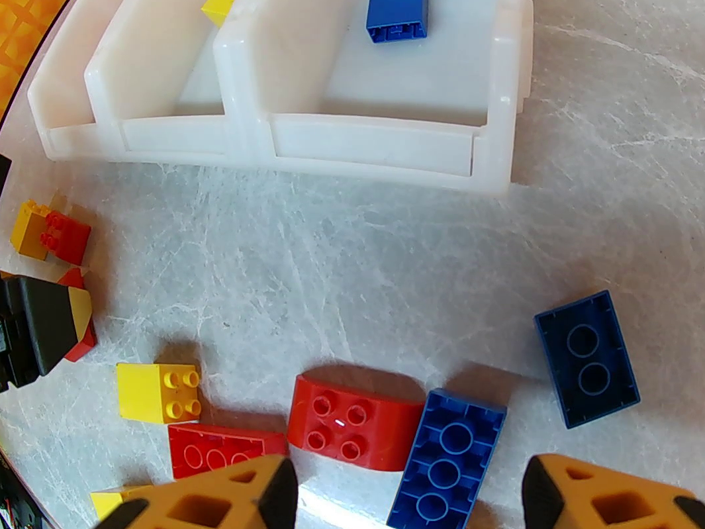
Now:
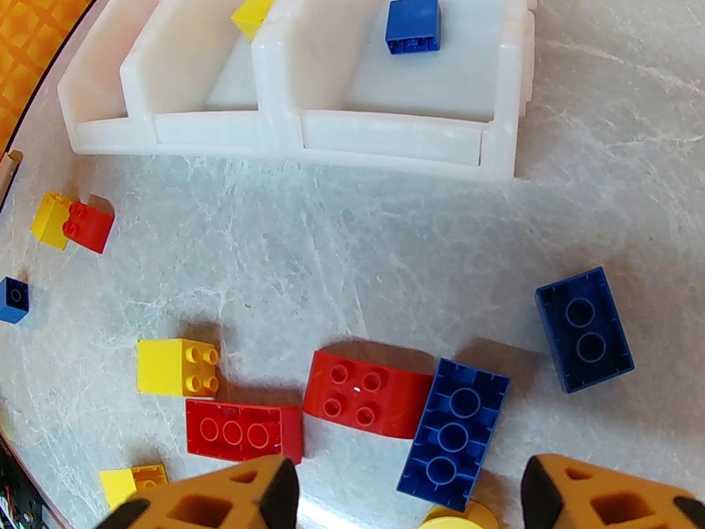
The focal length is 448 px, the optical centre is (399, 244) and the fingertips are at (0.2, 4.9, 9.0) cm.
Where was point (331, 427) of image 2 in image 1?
[317, 458]
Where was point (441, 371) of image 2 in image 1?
[431, 405]
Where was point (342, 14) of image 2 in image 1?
out of view
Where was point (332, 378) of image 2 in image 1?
[315, 410]
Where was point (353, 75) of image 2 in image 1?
[331, 66]
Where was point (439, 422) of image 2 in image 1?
[430, 457]
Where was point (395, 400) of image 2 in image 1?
[382, 433]
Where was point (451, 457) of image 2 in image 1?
[443, 494]
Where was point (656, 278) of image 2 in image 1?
[665, 295]
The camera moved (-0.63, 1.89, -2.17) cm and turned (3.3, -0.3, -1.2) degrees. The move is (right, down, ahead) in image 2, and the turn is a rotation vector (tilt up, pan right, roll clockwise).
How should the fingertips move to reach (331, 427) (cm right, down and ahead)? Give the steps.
In image 1: (317, 458)
Lens distortion: too large to triangulate
Depth by eye ≈ 21.1 cm
Right of the camera ≈ -3.5 cm
Down from the camera ≈ 9.3 cm
From the fingertips = (right, down, depth) − fingertips = (-3.5, 9.3, 21.1) − (0.2, 4.9, 9.0) = (-3.7, 4.4, 12.1) cm
Between the fingers? no
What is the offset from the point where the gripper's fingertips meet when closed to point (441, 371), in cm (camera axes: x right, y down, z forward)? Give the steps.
In image 1: (431, 405)
Lens distortion: small
Corrected for the turn = (431, 405) rotated by (-3.3, 0.3, 1.2) degrees = (430, 436)
Disparity in y = 436 − 371 = 65 px
Pixels from centre = 436 − 244 = 192 px
Depth = (focal length × move down − pixels from centre × move ahead) ÷ disparity = (448 × 1.89 − 192 × (-2.17)) ÷ 65 = (846.72 − (-416.64)) ÷ 65 = 1263.36 ÷ 65 = 19.4 cm
Right of the camera ≈ 1.9 cm
Down from the camera ≈ 5.7 cm
From the fingertips = (right, down, depth) − fingertips = (1.9, 5.7, 19.4) − (0.2, 4.9, 9.0) = (1.7, 0.8, 10.4) cm
Between the fingers? no
